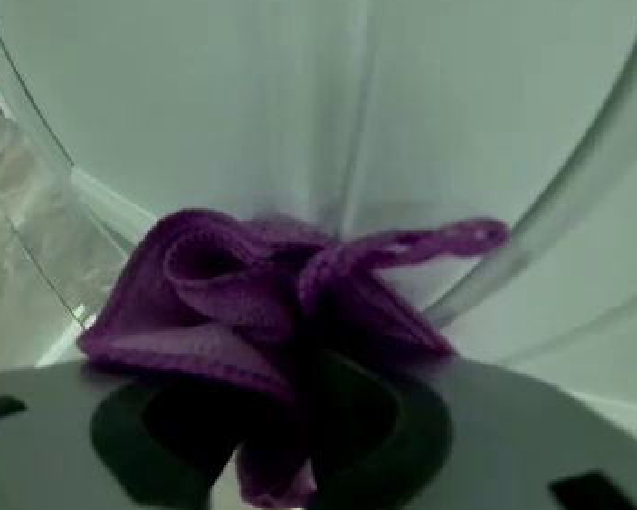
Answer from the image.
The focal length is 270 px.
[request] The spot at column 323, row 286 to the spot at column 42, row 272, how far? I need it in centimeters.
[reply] 59.6
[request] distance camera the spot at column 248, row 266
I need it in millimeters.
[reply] 97
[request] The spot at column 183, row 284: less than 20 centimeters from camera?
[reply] yes
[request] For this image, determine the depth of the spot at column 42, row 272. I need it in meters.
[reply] 0.379
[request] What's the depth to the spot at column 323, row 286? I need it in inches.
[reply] 4.0
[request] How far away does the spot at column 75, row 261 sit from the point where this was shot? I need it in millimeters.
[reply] 400
